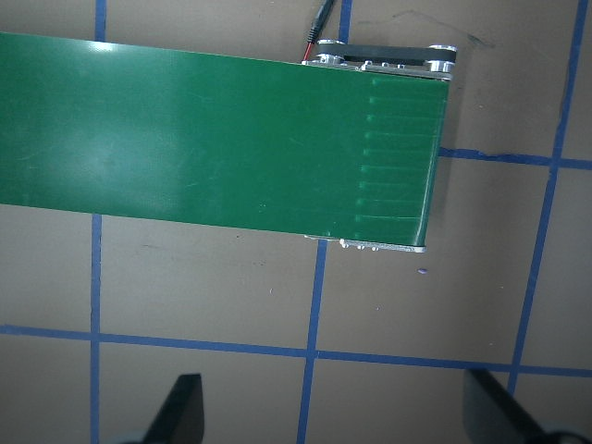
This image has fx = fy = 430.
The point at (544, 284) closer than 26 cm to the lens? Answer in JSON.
{"result": false}
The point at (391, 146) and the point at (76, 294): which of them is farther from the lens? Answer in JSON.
{"result": "point at (76, 294)"}
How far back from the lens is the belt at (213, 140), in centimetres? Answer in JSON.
{"result_cm": 37.8}
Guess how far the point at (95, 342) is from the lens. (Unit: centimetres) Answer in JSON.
{"result_cm": 48.3}
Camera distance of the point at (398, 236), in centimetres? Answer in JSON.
{"result_cm": 39.5}
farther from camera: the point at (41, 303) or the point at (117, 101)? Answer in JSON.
{"result": "point at (41, 303)"}
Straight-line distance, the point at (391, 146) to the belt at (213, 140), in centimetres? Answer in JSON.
{"result_cm": 15.8}
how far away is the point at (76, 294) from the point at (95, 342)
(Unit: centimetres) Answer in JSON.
{"result_cm": 5.9}
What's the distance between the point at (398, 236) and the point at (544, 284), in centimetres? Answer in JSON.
{"result_cm": 20.9}
